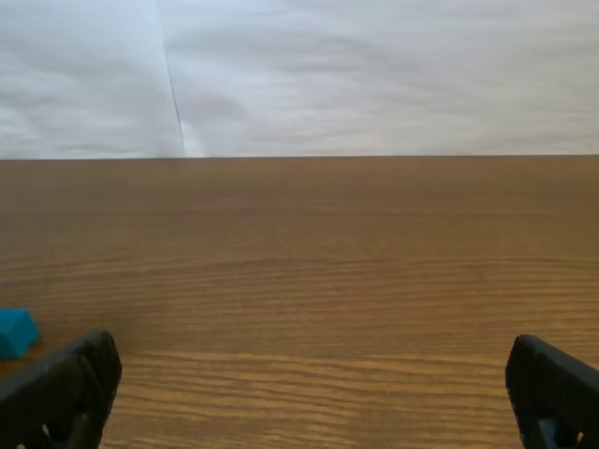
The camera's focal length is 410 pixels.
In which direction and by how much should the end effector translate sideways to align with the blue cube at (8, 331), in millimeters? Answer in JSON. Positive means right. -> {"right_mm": -234}
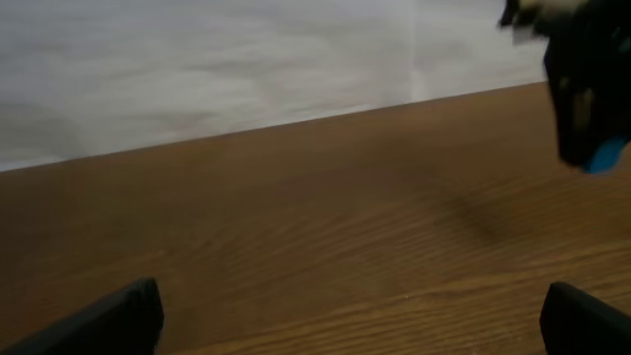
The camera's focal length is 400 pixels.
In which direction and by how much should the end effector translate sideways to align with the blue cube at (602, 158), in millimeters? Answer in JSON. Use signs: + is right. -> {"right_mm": 160}
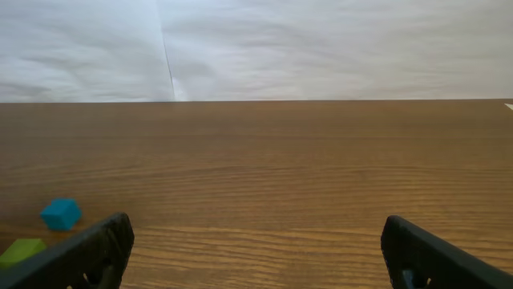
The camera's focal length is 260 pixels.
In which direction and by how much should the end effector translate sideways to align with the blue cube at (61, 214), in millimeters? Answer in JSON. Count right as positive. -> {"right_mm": -234}
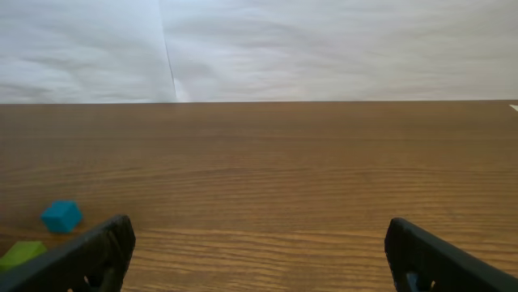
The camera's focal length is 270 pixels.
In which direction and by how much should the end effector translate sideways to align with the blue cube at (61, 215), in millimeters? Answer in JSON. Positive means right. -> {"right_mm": -234}
